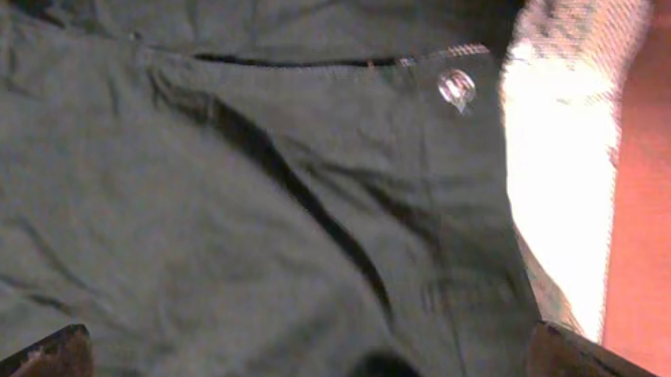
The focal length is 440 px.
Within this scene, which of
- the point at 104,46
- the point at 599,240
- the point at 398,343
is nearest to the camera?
the point at 599,240

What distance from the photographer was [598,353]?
7.8 cm

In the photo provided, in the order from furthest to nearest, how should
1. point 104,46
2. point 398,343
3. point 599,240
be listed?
point 104,46 → point 398,343 → point 599,240

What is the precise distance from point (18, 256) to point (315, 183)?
0.24m

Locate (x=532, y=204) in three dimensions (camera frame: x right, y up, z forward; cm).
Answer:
(10.2, -0.9, 23.6)

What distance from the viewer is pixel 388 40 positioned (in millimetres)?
249

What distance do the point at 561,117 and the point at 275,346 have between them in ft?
0.69

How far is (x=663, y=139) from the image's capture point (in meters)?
0.22

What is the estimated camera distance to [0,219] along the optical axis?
1.059 feet

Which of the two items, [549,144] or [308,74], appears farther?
[308,74]

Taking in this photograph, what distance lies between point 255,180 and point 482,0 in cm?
16.0

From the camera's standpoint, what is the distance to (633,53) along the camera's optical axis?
22.3cm

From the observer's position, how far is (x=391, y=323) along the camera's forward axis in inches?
10.17

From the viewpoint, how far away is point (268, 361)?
0.28 meters

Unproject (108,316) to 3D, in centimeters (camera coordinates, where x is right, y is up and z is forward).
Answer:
(-16.3, -9.2, 30.4)

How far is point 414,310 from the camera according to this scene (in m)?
0.25

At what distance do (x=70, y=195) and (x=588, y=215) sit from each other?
32.9cm

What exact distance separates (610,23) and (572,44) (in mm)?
18

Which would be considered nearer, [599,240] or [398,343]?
[599,240]

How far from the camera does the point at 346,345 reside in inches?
10.44

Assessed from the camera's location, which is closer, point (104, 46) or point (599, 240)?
point (599, 240)

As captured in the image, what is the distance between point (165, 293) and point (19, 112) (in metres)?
0.18

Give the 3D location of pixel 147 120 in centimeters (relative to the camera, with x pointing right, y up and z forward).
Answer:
(-12.5, 4.5, 28.7)
